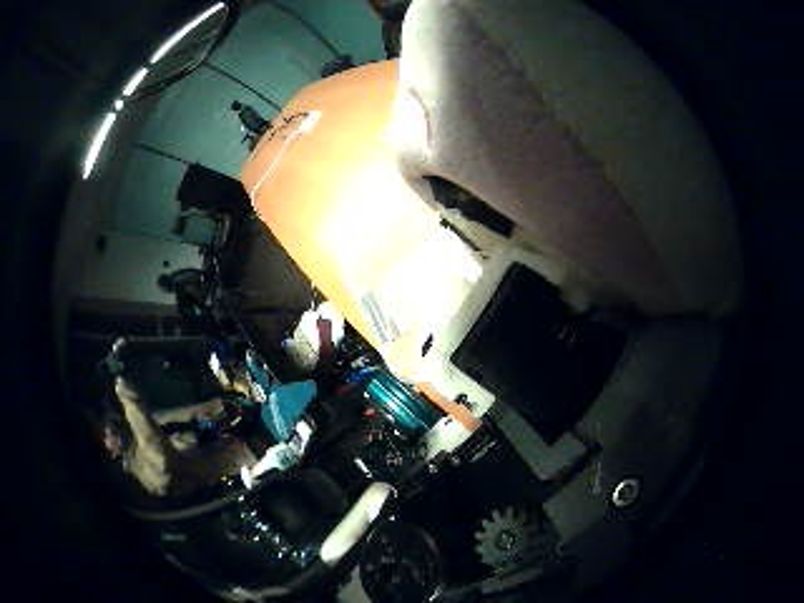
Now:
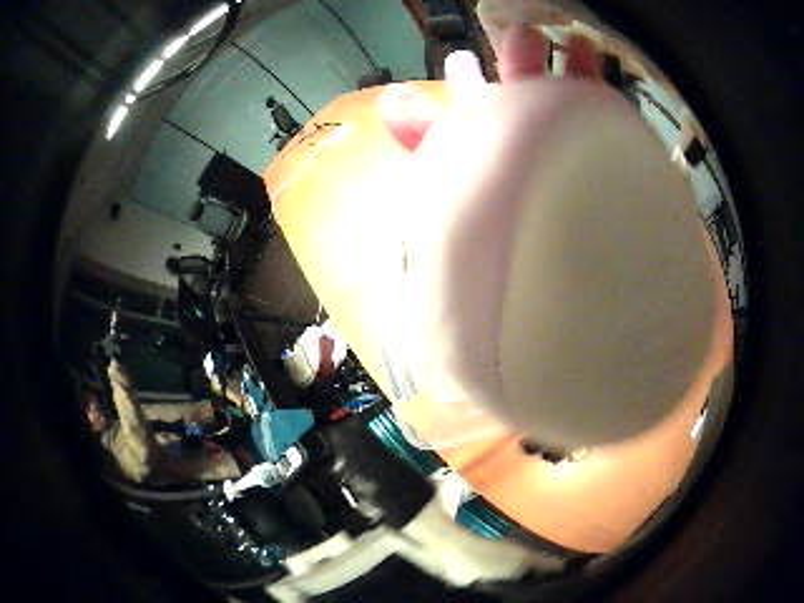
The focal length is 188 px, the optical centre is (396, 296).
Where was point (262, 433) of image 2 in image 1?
[271, 414]
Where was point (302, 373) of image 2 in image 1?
[305, 356]
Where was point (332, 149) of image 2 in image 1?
[304, 138]
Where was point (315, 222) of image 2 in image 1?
[295, 207]
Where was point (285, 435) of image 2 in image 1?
[292, 410]
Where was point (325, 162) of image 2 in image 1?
[298, 151]
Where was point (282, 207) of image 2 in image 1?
[263, 201]
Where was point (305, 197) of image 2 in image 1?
[283, 187]
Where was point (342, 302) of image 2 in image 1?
[330, 274]
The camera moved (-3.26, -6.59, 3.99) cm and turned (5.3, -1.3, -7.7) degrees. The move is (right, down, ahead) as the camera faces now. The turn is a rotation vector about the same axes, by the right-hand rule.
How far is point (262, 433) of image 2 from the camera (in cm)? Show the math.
Match in image 1: (271, 414)
Lens distortion: too large to triangulate
Depth ≈ 47.5 cm
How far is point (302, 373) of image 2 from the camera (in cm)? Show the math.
Match in image 1: (305, 356)
Lens distortion: too large to triangulate
Depth ≈ 109.3 cm
